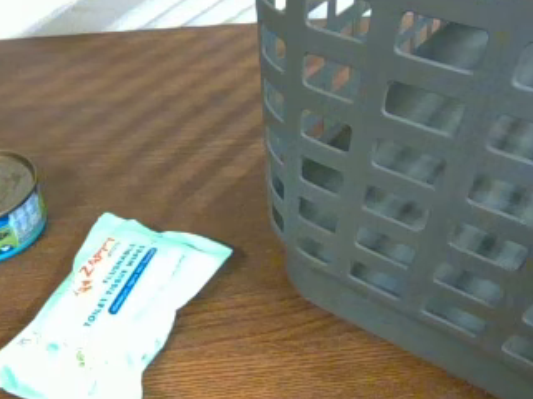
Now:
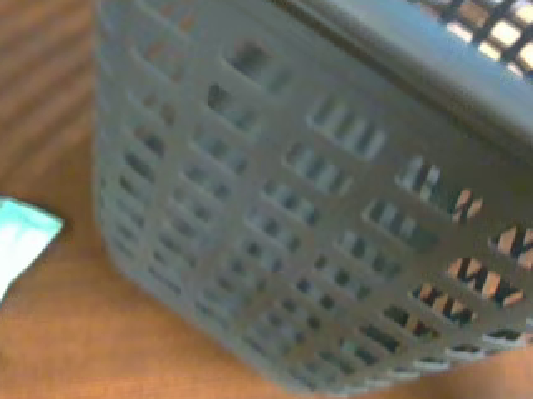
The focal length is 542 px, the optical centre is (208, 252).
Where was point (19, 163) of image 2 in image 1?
[177, 204]
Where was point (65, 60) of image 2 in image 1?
[215, 112]
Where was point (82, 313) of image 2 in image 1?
[267, 350]
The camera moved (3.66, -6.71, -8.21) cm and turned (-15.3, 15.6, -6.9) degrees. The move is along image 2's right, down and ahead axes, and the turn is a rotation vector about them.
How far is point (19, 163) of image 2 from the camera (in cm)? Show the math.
Same point in image 1: (177, 204)
Lens distortion: small
With the camera's turn undone = (177, 204) rotated by (15.3, -15.6, 6.9) degrees = (31, 29)
Parallax in y = 29 - 163 = -134 px
Pixels from centre = 29 - 252 = -223 px
Depth = (focal length * move down - pixels from centre * move ahead) / parallax = (542 * (-6.71) - (-223) * (-8.21)) / (-134) = (-3636.82 - 1830.83) / (-134) = -5467.65 / (-134) = 40.8 cm
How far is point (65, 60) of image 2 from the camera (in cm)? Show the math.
Same point in image 1: (215, 112)
Lens distortion: small
With the camera's turn undone = (215, 112) rotated by (15.3, -15.6, 6.9) degrees = (85, -74)
Parallax in y = -74 - 60 = -134 px
Pixels from centre = -74 - 252 = -326 px
Depth = (focal length * move down - pixels from centre * move ahead) / parallax = (542 * (-6.71) - (-326) * (-8.21)) / (-134) = (-3636.82 - 2676.46) / (-134) = -6313.28 / (-134) = 47.1 cm
